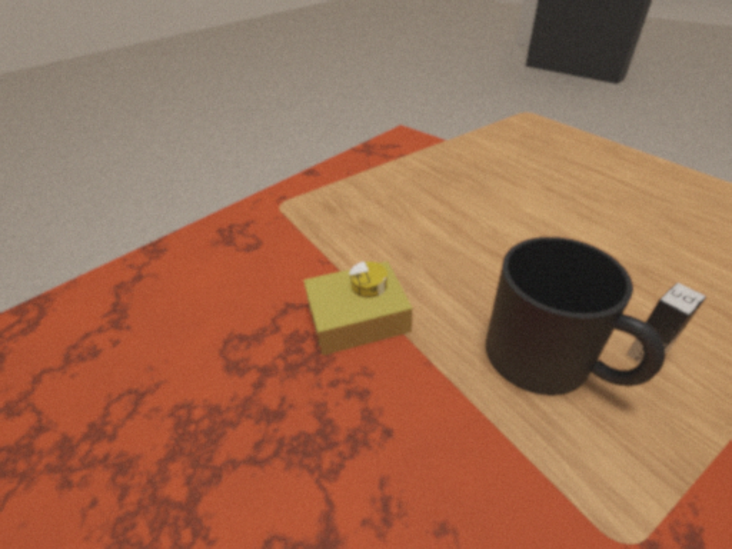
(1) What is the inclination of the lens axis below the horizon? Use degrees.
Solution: Approximately 42 degrees
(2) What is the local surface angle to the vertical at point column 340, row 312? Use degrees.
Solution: Approximately 90 degrees
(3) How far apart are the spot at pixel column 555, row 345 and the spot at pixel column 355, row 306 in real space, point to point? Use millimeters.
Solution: Approximately 133mm
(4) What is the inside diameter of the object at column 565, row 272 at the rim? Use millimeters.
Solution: Approximately 65mm
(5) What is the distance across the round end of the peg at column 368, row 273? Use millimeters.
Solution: Approximately 28mm
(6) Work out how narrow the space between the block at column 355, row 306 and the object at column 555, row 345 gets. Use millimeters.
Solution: Approximately 54mm
